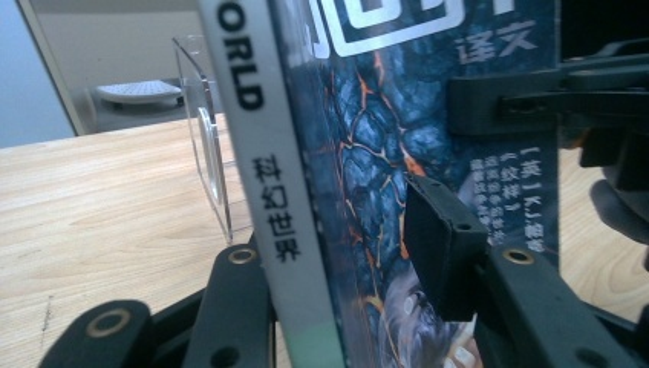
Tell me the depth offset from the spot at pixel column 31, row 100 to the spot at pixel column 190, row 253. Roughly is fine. -35 in
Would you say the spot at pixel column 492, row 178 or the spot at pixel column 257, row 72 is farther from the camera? The spot at pixel column 492, row 178
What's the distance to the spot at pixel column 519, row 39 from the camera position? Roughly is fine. 5 in
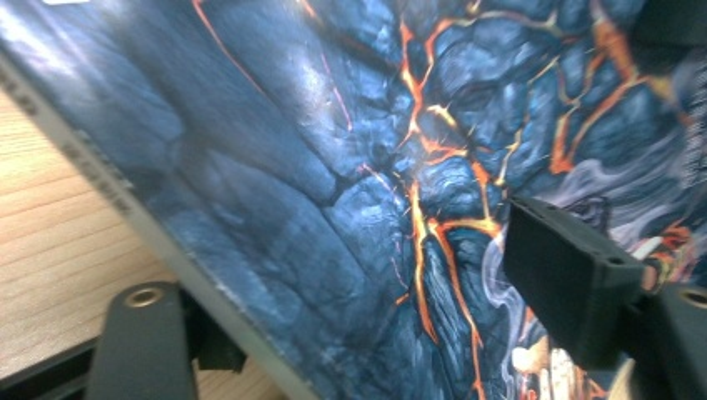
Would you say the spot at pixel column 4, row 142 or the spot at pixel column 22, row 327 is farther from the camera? The spot at pixel column 4, row 142
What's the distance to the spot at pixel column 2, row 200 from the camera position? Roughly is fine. 5 in
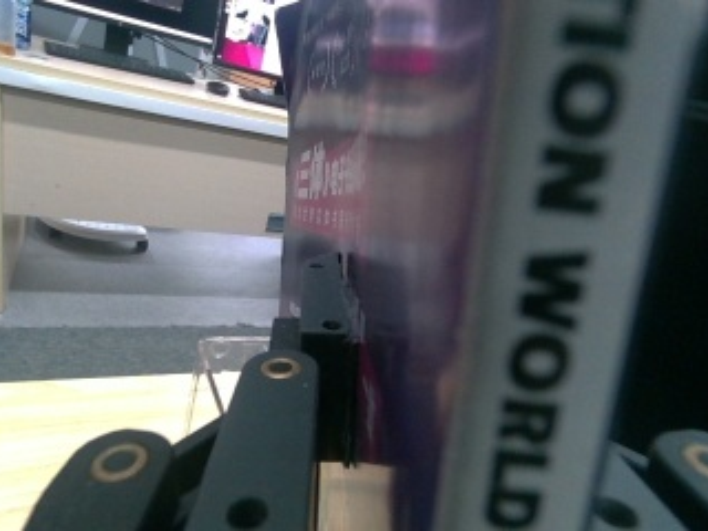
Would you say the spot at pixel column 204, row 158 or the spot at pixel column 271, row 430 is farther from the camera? The spot at pixel column 204, row 158
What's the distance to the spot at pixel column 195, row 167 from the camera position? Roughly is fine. 55 in
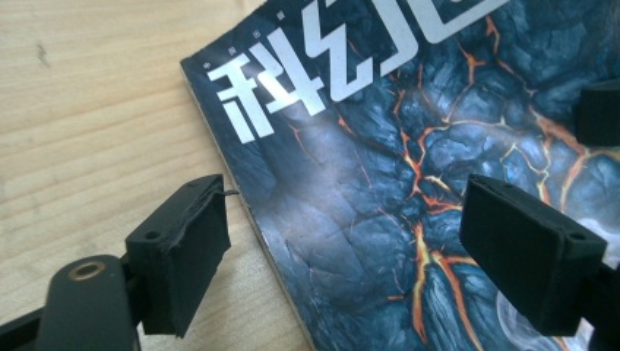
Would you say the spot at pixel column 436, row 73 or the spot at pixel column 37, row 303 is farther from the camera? The spot at pixel column 436, row 73
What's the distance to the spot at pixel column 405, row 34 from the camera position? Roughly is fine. 5 in
